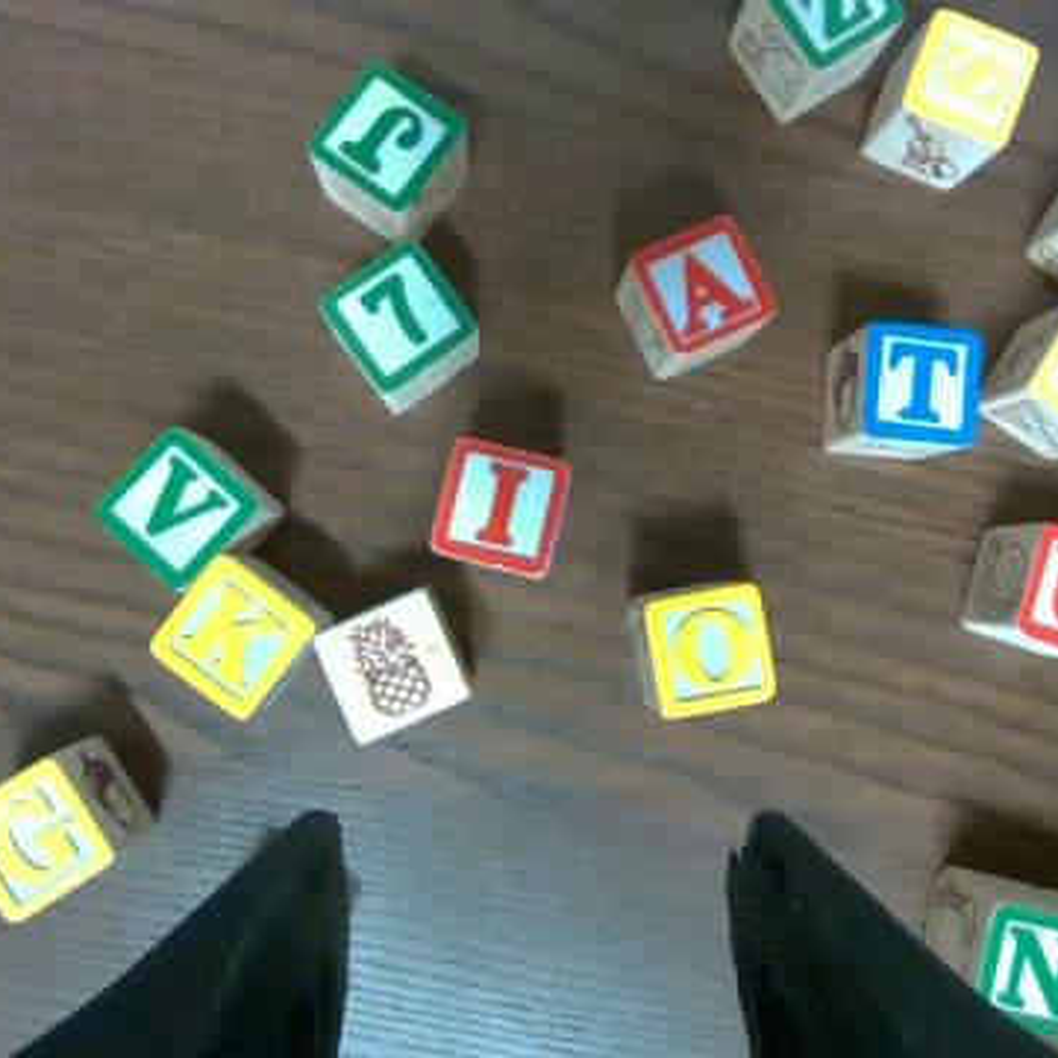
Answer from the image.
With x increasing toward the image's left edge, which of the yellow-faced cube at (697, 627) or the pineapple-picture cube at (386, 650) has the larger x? the pineapple-picture cube
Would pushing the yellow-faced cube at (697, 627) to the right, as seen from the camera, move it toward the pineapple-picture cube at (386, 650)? no
